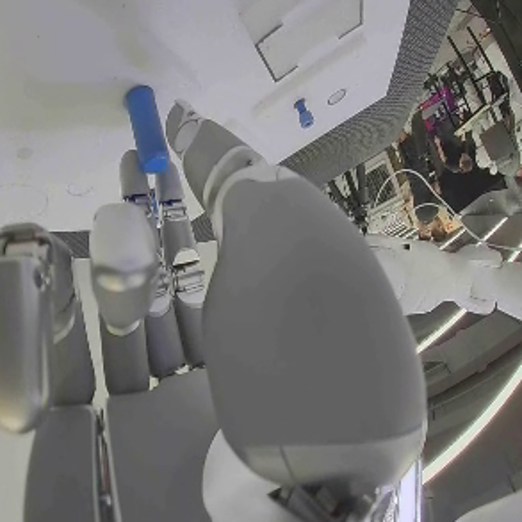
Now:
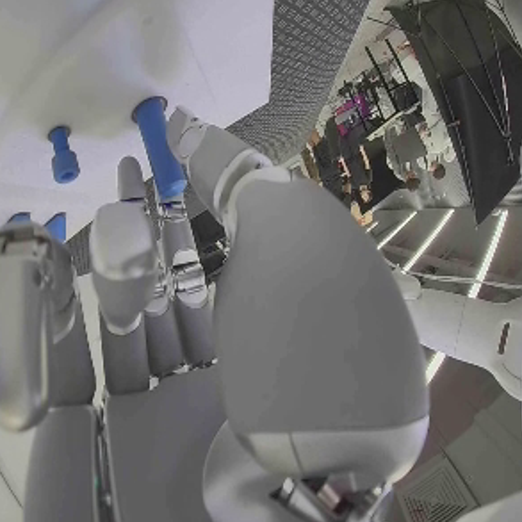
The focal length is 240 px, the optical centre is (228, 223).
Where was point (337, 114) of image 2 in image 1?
[423, 109]
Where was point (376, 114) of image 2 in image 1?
[463, 108]
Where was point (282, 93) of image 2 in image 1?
[393, 90]
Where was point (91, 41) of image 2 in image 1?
[332, 59]
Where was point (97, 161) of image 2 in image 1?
[296, 124]
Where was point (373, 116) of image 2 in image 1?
[460, 110]
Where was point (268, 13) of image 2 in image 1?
[395, 46]
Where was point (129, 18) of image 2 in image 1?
[347, 51]
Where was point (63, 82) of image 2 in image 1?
[314, 75]
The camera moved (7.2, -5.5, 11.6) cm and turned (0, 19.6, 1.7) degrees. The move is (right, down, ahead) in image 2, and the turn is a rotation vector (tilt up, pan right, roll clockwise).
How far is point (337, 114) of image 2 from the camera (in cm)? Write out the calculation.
Same point in image 1: (423, 109)
Lens distortion: too large to triangulate
Estimated depth ≈ 231.0 cm
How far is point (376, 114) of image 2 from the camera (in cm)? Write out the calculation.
Same point in image 1: (463, 108)
Lens distortion: too large to triangulate
Estimated depth ≈ 235.9 cm
